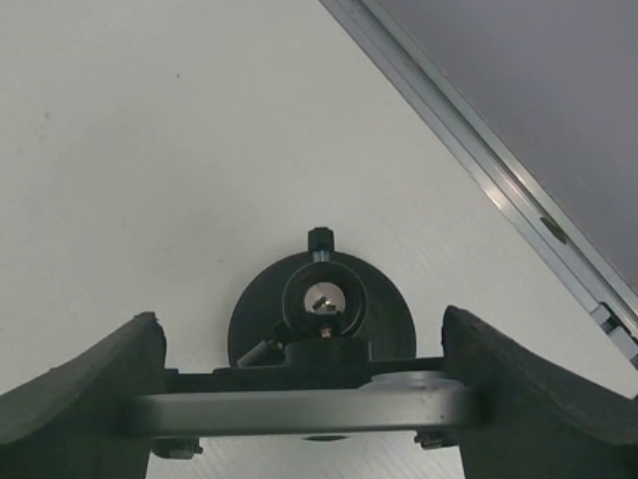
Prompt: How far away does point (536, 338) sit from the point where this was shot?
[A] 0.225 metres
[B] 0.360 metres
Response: [B]

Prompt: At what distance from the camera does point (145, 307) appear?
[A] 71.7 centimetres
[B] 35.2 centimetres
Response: [B]

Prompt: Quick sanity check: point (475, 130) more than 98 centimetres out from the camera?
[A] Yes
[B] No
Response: [B]

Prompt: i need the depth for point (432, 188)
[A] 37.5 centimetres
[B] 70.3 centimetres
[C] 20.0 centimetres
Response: [A]

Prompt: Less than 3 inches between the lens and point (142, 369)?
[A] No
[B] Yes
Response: [A]

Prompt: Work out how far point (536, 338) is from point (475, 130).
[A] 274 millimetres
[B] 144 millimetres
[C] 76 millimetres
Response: [B]

